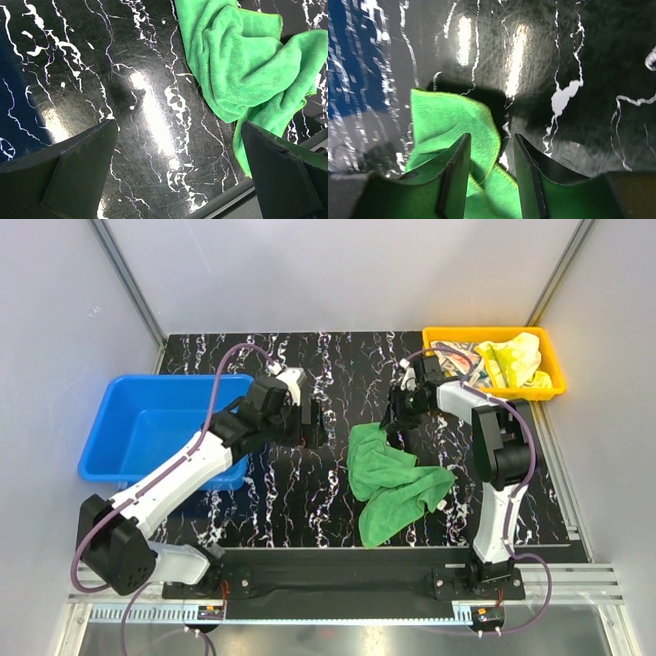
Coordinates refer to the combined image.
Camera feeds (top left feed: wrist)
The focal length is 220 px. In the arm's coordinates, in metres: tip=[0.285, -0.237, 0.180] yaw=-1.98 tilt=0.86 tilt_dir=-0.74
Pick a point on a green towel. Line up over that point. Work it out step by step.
Green towel: at (243, 62)
Where the gripper would land: (136, 104)
Gap right in the image ~ 0.142 m
Gap up in the image ~ 0.060 m
Image right, in the arm's axes = (cos(yaw), sin(yaw)) = (cos(-1.98), sin(-1.98)) = (-0.398, -0.917)
Image up, in the arm's axes = (-sin(yaw), cos(yaw)) = (0.917, -0.398)
Move = gap right * image right + gap up * image up = 0.142 * (-0.398, -0.917) + 0.060 * (0.917, -0.398) = (-0.001, -0.154) m
New position = tip + move = (0.285, -0.237) + (-0.001, -0.154) = (0.284, -0.391) m
Distance to move = sqrt((-0.001)**2 + (-0.154)**2) = 0.154 m
Lined up before the move (within 0.02 m)? 0.154 >= 0.02, so no
